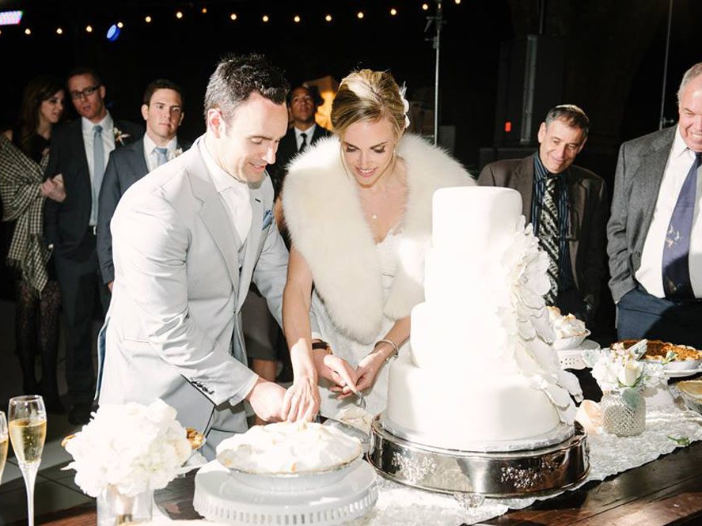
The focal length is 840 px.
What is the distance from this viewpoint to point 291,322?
2.56m

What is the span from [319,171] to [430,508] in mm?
1310

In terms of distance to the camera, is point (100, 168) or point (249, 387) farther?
point (100, 168)

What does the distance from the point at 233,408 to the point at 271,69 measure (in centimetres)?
96

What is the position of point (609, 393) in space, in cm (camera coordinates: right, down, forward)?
(74, 38, 240)

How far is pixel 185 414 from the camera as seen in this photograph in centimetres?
223

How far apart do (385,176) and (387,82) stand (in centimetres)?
34

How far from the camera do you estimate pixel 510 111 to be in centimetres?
689

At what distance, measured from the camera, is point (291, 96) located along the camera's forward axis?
650cm

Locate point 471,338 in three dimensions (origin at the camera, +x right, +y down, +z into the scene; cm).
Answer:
(26, 17, 184)

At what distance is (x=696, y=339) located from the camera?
3388 millimetres

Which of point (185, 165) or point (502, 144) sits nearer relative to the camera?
point (185, 165)

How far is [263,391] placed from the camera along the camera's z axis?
81.6 inches

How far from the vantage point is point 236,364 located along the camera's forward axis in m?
2.12

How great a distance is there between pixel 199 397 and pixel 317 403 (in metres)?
0.33

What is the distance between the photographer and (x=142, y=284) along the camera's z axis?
2.07m

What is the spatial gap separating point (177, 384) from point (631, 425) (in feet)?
4.13

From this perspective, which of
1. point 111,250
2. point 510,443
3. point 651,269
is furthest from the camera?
point 111,250

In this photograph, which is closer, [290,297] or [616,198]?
[290,297]

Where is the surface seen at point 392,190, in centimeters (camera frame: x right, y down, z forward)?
(14, -25, 282)

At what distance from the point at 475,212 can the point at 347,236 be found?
873 millimetres

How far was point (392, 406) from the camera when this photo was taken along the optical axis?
6.35ft

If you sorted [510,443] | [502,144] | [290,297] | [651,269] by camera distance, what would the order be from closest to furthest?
1. [510,443]
2. [290,297]
3. [651,269]
4. [502,144]
